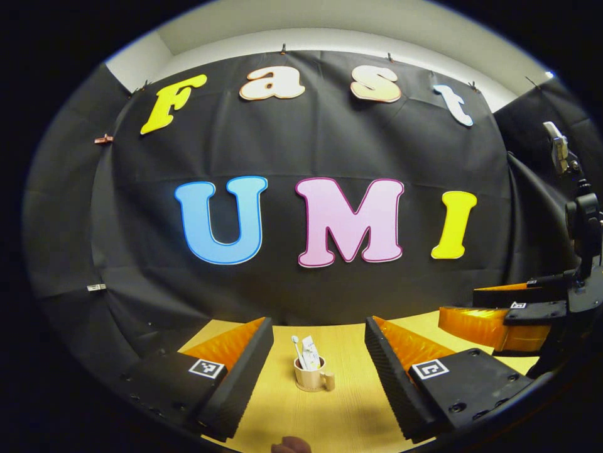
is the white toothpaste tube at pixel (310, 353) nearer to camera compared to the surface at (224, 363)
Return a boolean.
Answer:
false
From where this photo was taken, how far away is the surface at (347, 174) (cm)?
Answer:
Looks like 61.0 cm.
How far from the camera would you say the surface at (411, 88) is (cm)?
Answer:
That's 55.1 cm.
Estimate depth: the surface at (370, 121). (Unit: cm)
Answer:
59.3 cm.
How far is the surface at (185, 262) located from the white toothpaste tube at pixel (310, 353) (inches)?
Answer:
Just about 22.2 in.
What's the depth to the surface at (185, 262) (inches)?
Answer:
Depth: 26.1 in.
